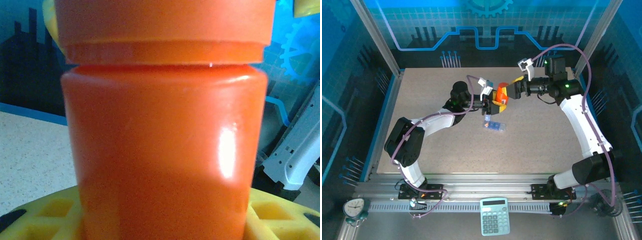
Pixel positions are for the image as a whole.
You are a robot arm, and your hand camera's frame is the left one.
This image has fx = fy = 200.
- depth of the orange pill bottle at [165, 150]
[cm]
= 4.5
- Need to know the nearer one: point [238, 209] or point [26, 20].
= point [238, 209]
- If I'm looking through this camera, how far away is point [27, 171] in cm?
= 41.4
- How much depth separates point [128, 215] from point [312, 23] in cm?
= 50.9
